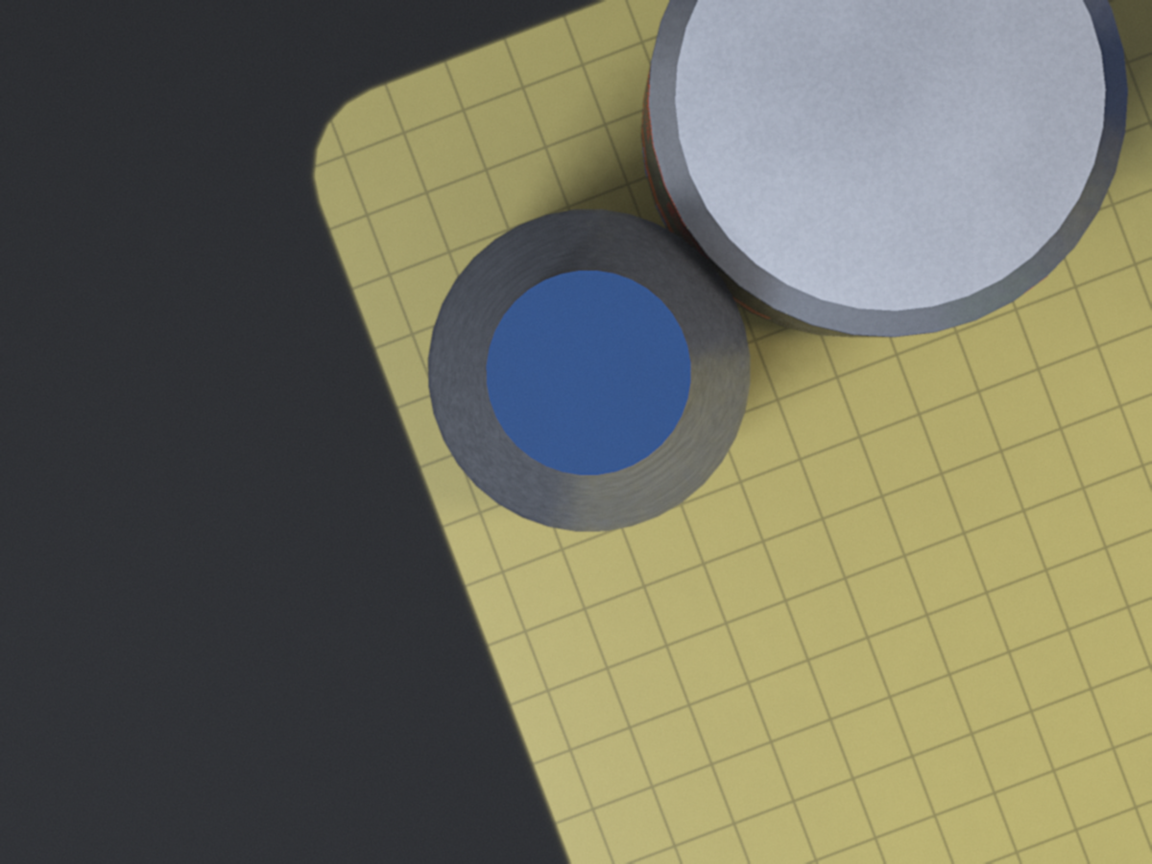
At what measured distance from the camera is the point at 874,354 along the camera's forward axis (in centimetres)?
75.2

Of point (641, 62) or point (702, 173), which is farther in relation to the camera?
point (641, 62)

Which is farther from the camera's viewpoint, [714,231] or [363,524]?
[363,524]

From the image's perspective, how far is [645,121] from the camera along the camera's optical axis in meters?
0.684

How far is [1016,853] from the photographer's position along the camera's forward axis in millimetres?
754

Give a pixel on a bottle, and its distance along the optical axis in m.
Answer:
(588,370), 0.611 m

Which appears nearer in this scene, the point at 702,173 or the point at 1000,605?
the point at 702,173

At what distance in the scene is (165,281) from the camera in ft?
5.161

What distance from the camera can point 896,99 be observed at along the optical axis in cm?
64.1

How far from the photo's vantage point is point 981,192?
0.642 meters

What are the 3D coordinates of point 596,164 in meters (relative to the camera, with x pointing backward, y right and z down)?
(-0.752, 0.004, -0.048)

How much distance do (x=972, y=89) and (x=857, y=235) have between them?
0.093 feet

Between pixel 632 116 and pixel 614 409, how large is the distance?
5.90 inches

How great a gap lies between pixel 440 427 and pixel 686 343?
0.150ft

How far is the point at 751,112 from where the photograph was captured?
64.1 centimetres

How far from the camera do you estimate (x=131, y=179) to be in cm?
157.2

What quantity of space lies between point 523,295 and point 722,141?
1.94 inches

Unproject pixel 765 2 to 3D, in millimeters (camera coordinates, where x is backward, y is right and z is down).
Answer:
(-641, 29, -66)
